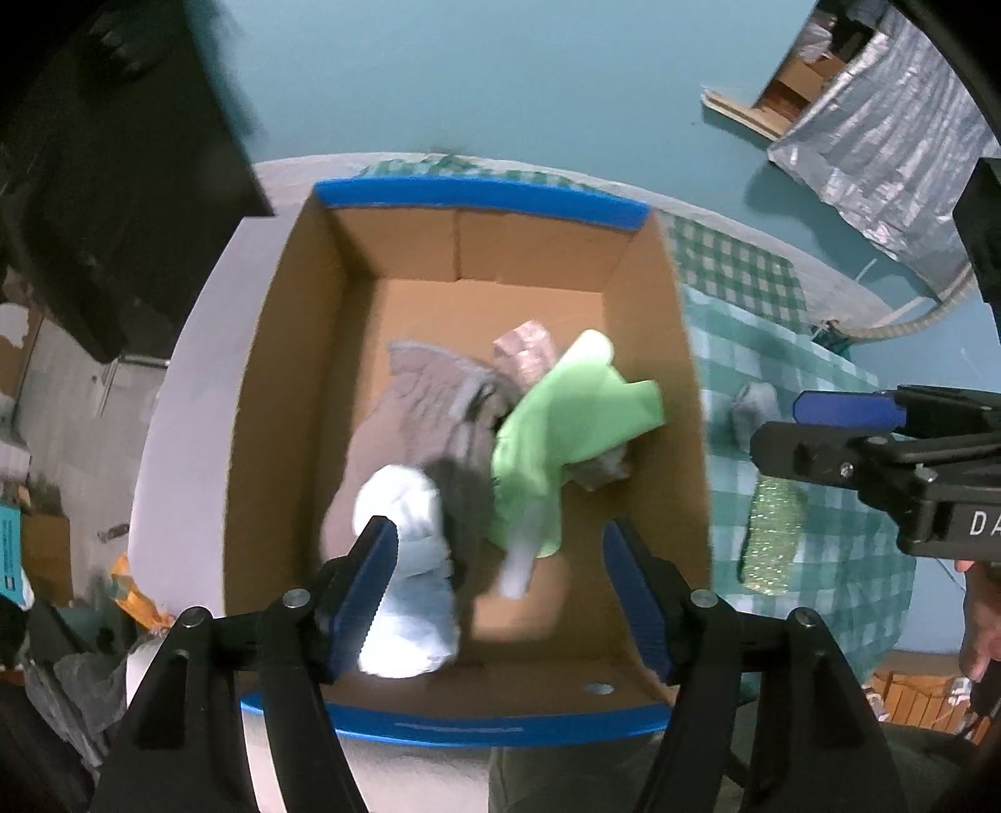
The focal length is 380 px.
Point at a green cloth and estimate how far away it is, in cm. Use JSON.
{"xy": [582, 410], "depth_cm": 22.6}
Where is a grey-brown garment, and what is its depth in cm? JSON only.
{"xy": [436, 421], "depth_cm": 21.9}
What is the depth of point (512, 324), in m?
0.300
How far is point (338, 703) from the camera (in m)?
0.139
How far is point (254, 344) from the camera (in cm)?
16.4
